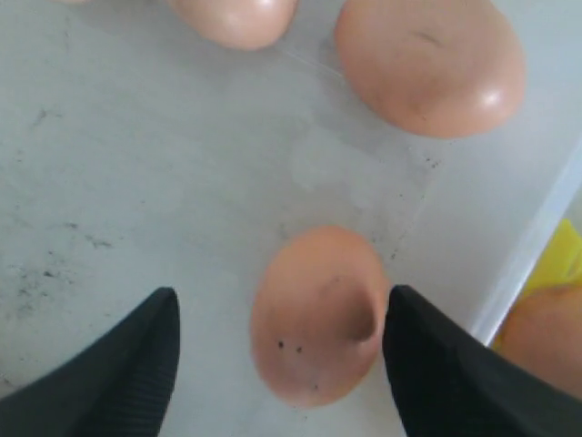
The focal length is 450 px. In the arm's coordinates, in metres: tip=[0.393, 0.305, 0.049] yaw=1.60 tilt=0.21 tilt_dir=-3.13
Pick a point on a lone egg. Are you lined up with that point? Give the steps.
Lone egg: pixel (314, 313)
Spot straight below the gripper: (287, 317)
Offset right in the picture ≈ 0.007 m
Offset up in the picture ≈ 0.003 m
Picture right, in the arm's axes = (cos(yaw), sin(yaw)) = (cos(1.60), sin(1.60)) = (-0.029, 1.000)
Picture up, in the arm's axes = (-sin(yaw), cos(yaw)) = (-1.000, -0.029)
Move = offset right * picture right + offset up * picture up = 0.007 * (-0.029, 1.000) + 0.003 * (-1.000, -0.029) = (-0.003, 0.007) m
Target = tip + move = (0.393, 0.305) + (-0.003, 0.007) = (0.390, 0.312) m
Length of the move = sqrt((-0.003)^2 + 0.007^2) = 0.008 m
Lined up (within 0.02 m)? 0.008 < 0.02, so yes
